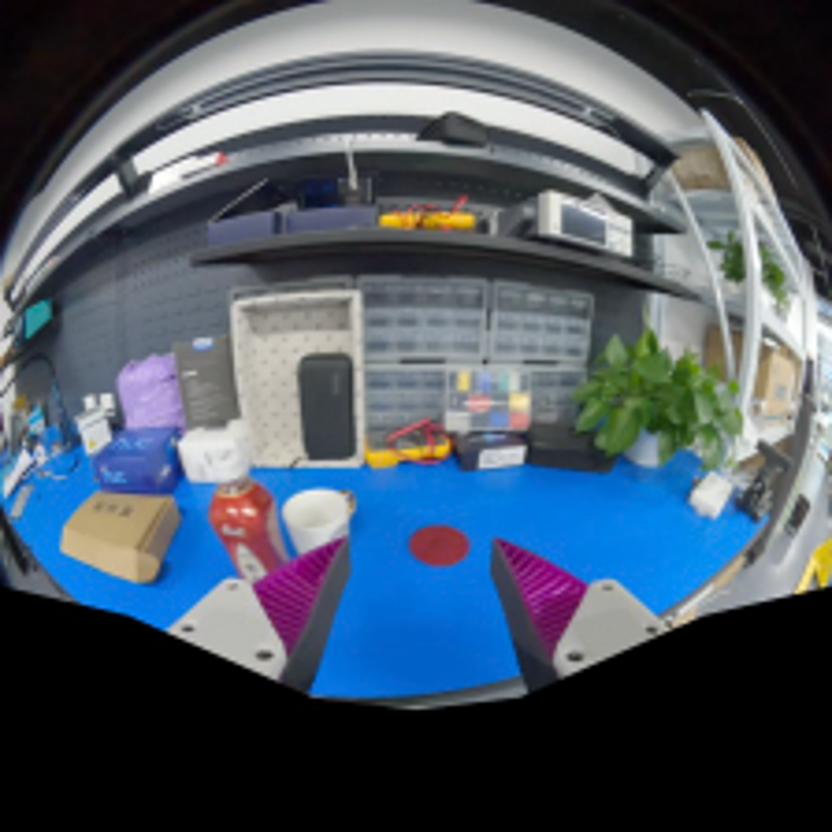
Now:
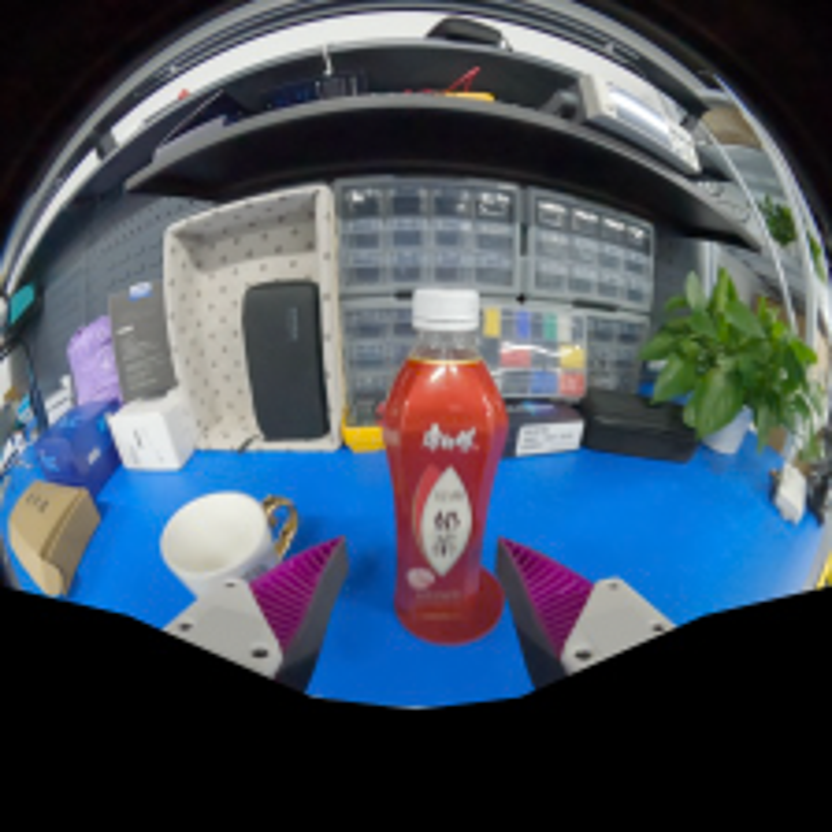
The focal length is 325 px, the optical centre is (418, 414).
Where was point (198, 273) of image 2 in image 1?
[254, 336]
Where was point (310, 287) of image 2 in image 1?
[346, 361]
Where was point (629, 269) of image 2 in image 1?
[570, 332]
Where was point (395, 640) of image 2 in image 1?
[411, 565]
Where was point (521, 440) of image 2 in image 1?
[482, 459]
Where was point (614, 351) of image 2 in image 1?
[556, 393]
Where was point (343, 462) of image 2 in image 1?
[365, 474]
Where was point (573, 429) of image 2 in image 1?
[519, 451]
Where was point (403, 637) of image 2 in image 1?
[415, 563]
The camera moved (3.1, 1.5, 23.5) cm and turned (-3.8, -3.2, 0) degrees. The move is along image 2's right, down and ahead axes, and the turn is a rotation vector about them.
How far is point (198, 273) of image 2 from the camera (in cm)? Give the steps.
Same point in image 1: (254, 336)
Lens distortion: too large to triangulate
Estimated depth ≈ 38.3 cm
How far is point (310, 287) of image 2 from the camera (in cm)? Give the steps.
Same point in image 1: (346, 361)
Lens distortion: too large to triangulate
Estimated depth ≈ 35.6 cm
